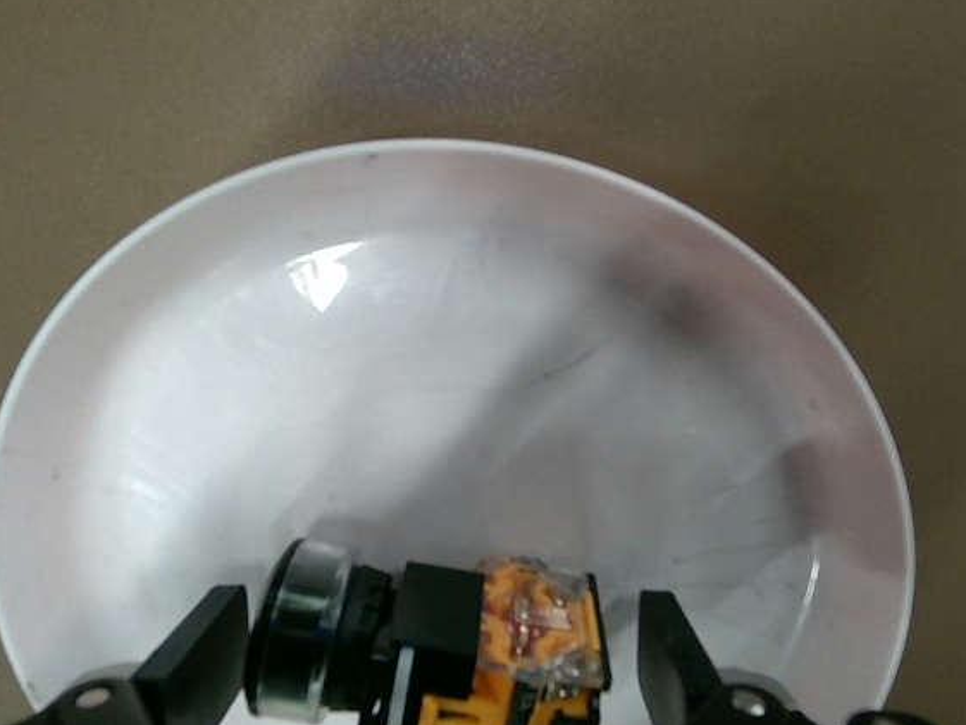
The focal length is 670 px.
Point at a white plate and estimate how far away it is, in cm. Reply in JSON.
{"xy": [438, 352], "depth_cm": 13.7}
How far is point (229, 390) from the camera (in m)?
0.141
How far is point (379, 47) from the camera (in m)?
0.122
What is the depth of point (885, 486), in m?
0.122
